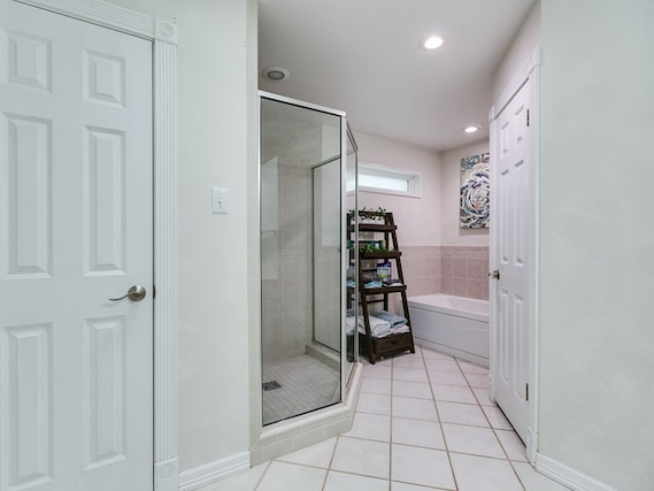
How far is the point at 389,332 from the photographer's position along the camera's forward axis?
10.4ft

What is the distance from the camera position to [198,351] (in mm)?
1419

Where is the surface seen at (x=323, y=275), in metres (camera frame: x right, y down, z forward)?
(-0.03, 0.24, 2.45)

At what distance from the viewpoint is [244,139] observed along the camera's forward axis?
5.02 feet

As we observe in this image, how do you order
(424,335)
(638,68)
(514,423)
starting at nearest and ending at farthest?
(638,68) → (514,423) → (424,335)

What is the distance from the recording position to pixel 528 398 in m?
1.73

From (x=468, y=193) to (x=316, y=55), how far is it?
268cm

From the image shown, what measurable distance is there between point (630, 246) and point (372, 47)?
177 cm

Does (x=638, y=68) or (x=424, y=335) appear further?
(x=424, y=335)

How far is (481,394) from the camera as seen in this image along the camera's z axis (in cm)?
243

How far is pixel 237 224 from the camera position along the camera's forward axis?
1514 mm

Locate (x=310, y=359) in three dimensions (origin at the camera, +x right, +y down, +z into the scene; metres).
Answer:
(-0.13, 0.87, 2.36)

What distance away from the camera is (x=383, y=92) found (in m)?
2.68

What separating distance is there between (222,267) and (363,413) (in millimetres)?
1430

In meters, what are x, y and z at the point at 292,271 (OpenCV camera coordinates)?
(-0.27, 0.20, 2.39)

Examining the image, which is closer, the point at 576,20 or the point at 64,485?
the point at 64,485

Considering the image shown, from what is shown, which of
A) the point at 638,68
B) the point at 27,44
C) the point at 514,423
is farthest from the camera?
the point at 514,423

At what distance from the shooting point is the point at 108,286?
1228 millimetres

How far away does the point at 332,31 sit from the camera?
1885mm

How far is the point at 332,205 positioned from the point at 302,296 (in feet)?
2.47

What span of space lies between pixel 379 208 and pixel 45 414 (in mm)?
3243

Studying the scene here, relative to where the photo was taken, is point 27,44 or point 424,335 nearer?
point 27,44

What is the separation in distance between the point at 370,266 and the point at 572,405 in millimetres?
2200
